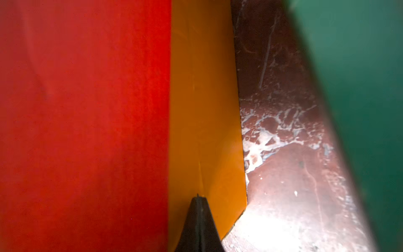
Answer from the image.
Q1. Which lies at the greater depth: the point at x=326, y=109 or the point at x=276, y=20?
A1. the point at x=276, y=20

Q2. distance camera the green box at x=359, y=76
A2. 10.7 cm

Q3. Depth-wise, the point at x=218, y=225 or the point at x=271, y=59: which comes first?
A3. the point at x=218, y=225

